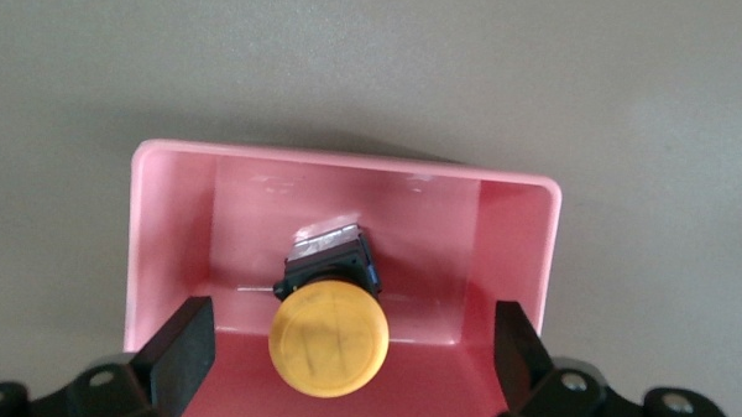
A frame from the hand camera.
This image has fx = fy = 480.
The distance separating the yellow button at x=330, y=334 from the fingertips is 15 mm.
